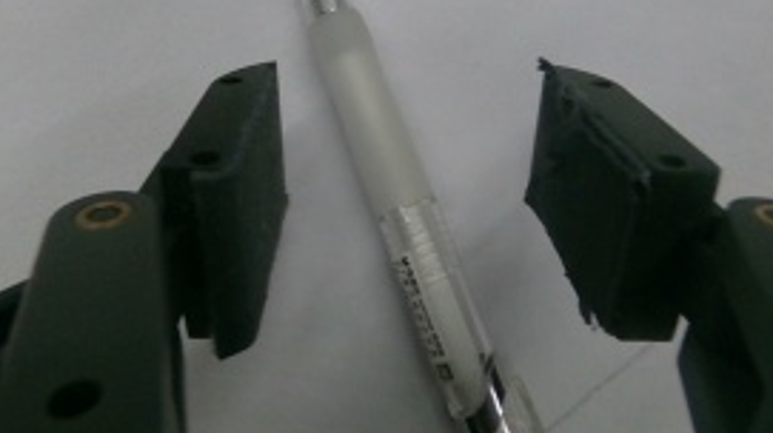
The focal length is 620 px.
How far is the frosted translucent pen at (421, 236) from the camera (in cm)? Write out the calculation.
Real span ≈ 1.1 cm
Edge pixels: (388, 251), (446, 226)
Span in the image = √((446 - 388)² + (251 - 226)²) = 63 px
Distance from the camera = focal length × real span / span in the image = 620 × 1.1 / 63 = 10.8 cm
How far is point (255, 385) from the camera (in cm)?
11.3
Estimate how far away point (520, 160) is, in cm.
12.3
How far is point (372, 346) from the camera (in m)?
0.116
